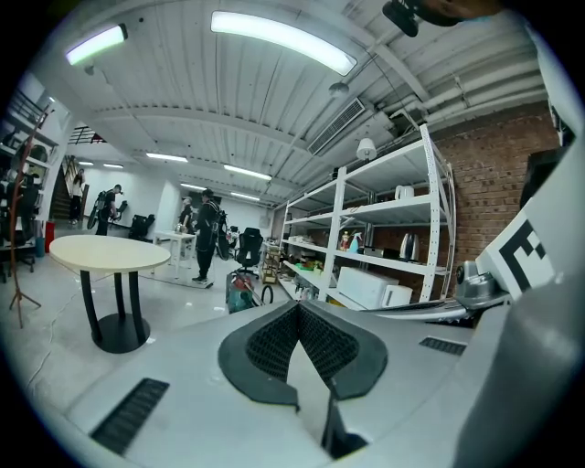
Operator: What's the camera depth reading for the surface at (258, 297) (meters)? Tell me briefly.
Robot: Depth: 1.6 metres.
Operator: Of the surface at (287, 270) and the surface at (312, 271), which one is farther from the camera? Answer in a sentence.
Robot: The farther one is the surface at (287, 270).
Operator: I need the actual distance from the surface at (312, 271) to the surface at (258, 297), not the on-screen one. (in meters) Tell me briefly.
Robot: ~0.9 metres
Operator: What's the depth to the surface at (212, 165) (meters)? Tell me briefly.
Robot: Roughly 3.4 metres from the viewpoint.
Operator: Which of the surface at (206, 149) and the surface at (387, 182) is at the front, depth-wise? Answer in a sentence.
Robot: The closer one is the surface at (387, 182).
